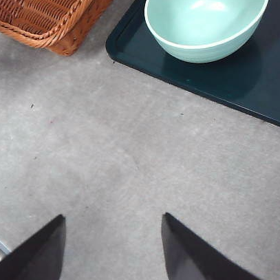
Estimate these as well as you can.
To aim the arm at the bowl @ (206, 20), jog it 0.111 m right and 0.081 m up.
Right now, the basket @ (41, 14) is 0.428 m from the gripper tips.
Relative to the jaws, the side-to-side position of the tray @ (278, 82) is 0.166 m right.
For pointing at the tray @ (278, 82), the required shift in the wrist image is up.
